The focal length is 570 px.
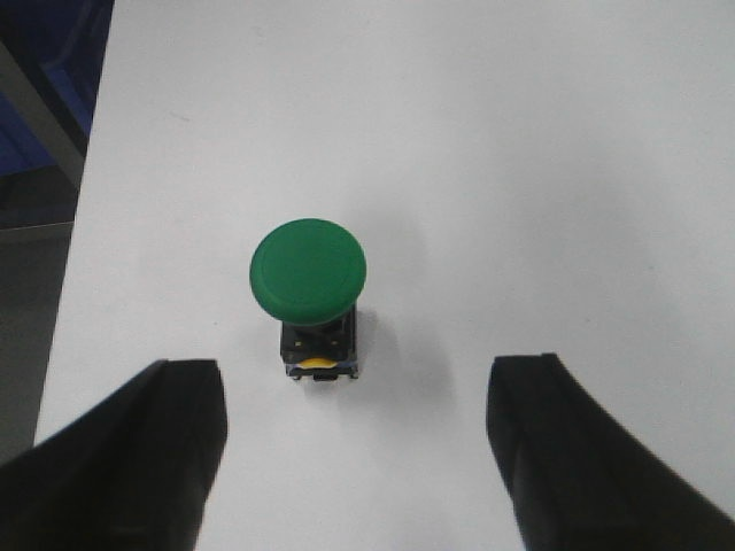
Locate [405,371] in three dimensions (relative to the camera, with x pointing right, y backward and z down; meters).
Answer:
(0.022, -0.240, 0.051)

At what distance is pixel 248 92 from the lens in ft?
1.08

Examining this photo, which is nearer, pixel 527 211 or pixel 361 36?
pixel 527 211

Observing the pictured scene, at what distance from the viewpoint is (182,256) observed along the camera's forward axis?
275 millimetres

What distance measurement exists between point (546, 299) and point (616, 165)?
8.6cm

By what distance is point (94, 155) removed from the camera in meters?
0.31

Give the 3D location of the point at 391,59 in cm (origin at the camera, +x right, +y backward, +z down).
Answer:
(2.2, -33.6, -11.3)

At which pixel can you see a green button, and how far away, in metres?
[308,274], 0.184 metres

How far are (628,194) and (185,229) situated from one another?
0.22 meters

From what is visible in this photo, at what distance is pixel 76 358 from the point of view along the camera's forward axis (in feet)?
0.83

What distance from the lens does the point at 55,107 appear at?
0.70m

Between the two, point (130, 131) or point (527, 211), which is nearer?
point (527, 211)

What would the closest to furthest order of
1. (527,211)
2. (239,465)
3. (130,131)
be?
(239,465) < (527,211) < (130,131)

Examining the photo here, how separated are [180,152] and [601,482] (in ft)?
0.91

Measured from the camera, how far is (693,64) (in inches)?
12.62

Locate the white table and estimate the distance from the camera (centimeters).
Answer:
[517, 172], 28.7 centimeters

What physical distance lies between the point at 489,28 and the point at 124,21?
23.2cm

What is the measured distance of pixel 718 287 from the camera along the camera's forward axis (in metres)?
0.25

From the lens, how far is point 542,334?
245 mm
